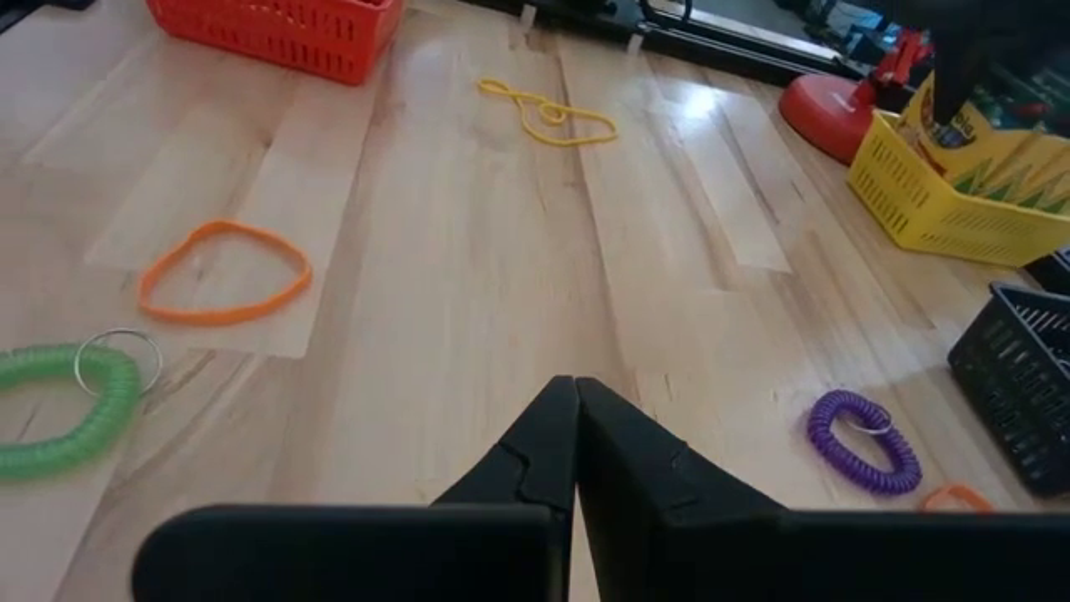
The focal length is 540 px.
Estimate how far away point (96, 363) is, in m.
0.182
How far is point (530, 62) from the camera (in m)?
0.450
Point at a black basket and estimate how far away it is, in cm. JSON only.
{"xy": [1008, 358], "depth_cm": 28.1}
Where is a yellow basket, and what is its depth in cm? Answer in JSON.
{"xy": [945, 223], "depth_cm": 37.1}
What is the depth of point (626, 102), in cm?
44.7
